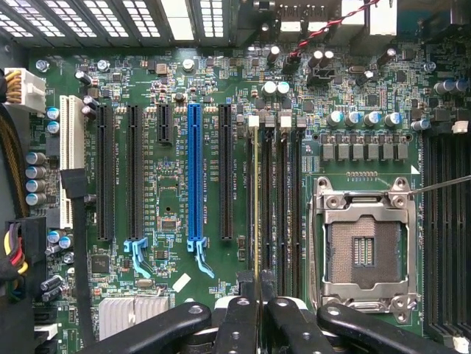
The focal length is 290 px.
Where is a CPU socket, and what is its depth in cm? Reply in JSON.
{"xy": [362, 240], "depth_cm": 20.1}
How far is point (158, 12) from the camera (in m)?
0.162
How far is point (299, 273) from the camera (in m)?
0.201
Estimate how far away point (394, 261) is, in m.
0.202
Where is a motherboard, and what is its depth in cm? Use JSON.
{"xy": [229, 161], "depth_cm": 19.8}
